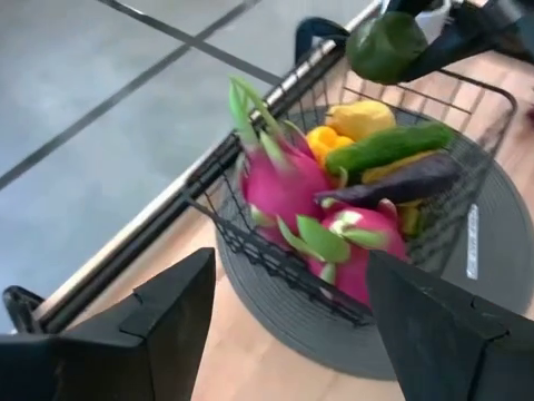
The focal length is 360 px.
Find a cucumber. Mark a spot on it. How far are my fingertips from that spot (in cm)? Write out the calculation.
Where the fingertips would meet: at (298, 267), depth ≈ 11.0 cm
Cucumber: at (397, 143), depth ≈ 37.8 cm
Ahead = object depth − fingertip depth = 37.8 − 11.0 = 26.8 cm
Right of the fingertips ≈ 13.0 cm
Down from the fingertips ≈ -8.3 cm
Distance = √(ahead² + right² + down²) = √(26.8² + 13.0² + (-8.3)²) = 30.9 cm
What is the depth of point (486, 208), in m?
0.425
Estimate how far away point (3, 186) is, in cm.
157.1
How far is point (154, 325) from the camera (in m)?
0.062
